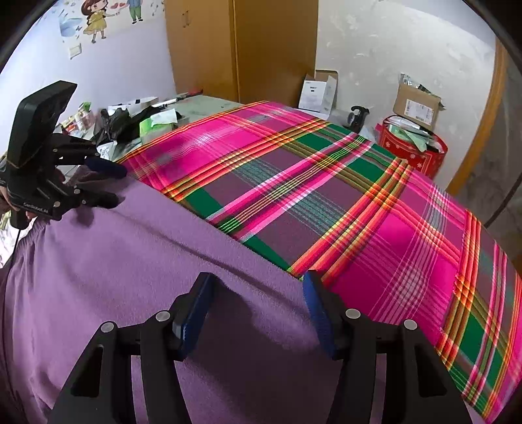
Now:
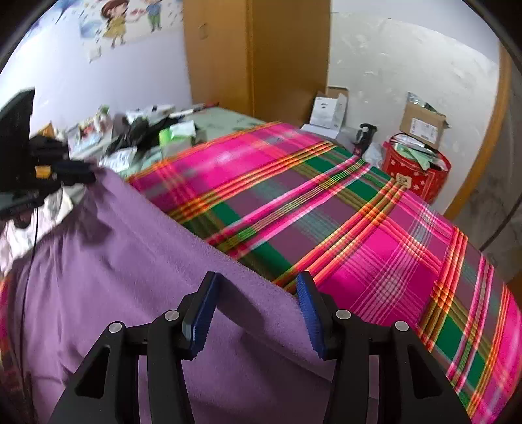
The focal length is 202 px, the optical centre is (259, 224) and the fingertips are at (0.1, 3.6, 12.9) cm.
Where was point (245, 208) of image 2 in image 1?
[229, 194]
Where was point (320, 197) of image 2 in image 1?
[318, 178]
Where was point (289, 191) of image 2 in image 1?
[280, 173]
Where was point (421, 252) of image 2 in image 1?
[439, 241]
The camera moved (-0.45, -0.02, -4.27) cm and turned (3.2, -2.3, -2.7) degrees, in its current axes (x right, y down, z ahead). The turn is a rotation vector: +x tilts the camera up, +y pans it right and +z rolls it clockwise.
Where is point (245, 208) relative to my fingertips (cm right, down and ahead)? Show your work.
In image 1: (229, 194)
Lens distortion: small
Corrected for the turn = (229, 194) rotated by (-3.2, 2.3, 2.7) degrees = (239, 204)
Shift in x = 239 - 245 = -6 px, too small to triangulate
Depth ≈ 22.4 cm
Right of the camera = (x - centre x) × depth / focal length = (245 - 259) × 22.4 / 202 = -1.6 cm
Down from the camera = (y - centre y) × depth / focal length = (208 - 224) × 22.4 / 202 = -1.8 cm
Offset = (right, down, depth) - fingertips = (-1.6, -1.8, 22.4) - (0.1, 3.6, 12.9) = (-1.7, -5.4, 9.5) cm
Is that point where the fingertips would close? no
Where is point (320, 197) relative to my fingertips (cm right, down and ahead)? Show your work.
In image 1: (318, 178)
Lens distortion: small
Corrected for the turn = (318, 178) rotated by (-3.2, 2.3, 2.7) degrees = (328, 192)
Shift in x = 328 - 320 = 8 px, too small to triangulate
Depth ≈ 23.3 cm
Right of the camera ≈ 7.3 cm
Down from the camera ≈ -3.2 cm
Offset = (right, down, depth) - fingertips = (7.3, -3.2, 23.3) - (0.1, 3.6, 12.9) = (7.2, -6.8, 10.4) cm
Is that point where the fingertips would close? no
